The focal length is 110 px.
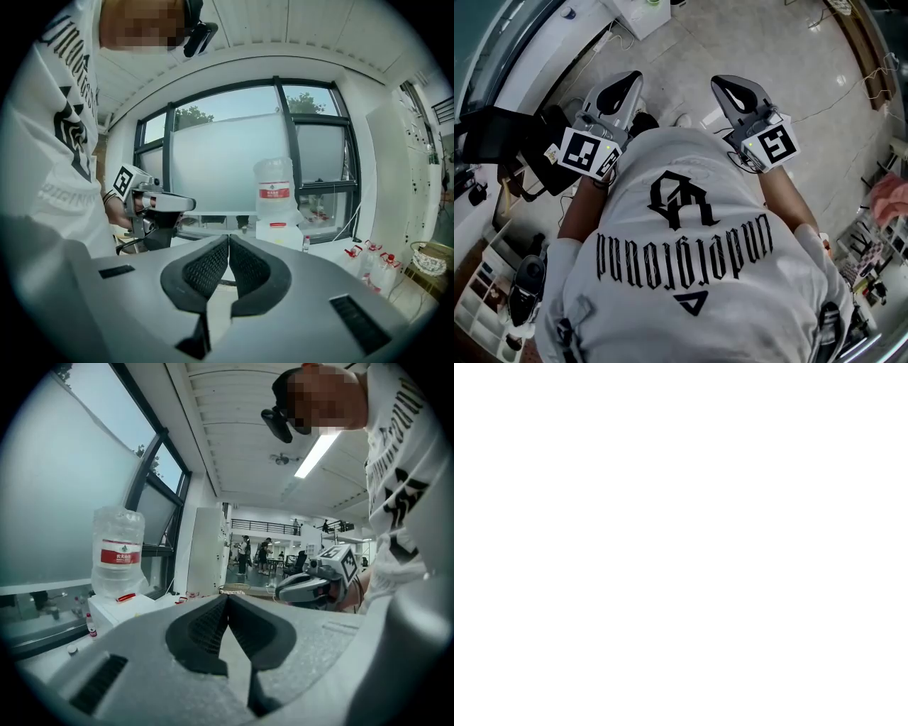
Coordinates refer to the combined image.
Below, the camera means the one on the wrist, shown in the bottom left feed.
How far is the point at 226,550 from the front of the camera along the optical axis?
8.715 feet

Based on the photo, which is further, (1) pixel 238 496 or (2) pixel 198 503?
(1) pixel 238 496

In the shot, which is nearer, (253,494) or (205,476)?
(205,476)

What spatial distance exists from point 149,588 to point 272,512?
5.492 m

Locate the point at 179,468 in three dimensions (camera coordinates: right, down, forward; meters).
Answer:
(-0.868, -1.350, 1.617)

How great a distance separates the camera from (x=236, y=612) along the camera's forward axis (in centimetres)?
8.6

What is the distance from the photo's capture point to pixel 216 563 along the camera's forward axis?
176.7 cm

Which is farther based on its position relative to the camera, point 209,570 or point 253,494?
point 253,494

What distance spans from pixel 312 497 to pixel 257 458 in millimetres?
2078

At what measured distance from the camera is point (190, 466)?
1680 mm

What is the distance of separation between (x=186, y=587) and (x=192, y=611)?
5.962ft

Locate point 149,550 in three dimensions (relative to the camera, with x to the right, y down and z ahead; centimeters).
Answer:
(-93.5, 8.1, 113.6)

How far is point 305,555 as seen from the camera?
9.785ft

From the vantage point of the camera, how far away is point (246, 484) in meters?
2.604

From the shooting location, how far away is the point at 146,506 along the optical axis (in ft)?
3.543

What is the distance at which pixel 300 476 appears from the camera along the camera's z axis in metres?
1.455

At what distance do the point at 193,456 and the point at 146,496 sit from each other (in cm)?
105.7

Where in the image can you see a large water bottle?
(116, 549)
